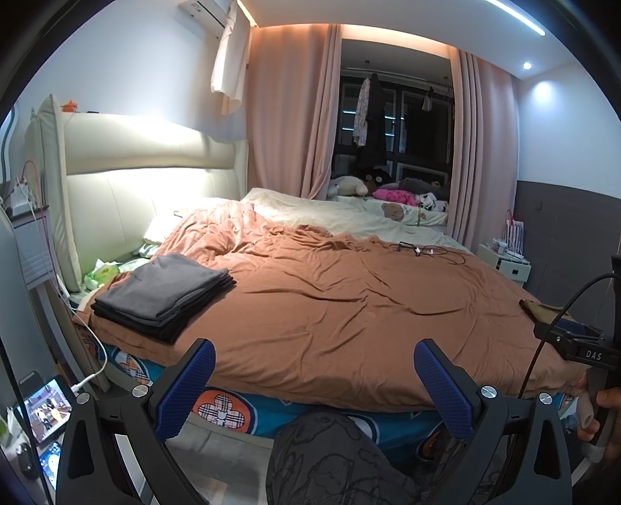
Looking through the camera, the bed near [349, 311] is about sixty centimetres away.
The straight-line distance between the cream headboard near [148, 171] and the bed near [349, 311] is one hundred eight centimetres.
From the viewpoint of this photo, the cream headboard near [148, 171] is eighty-seven centimetres away.
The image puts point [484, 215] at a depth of one hundred sixty-five centimetres.
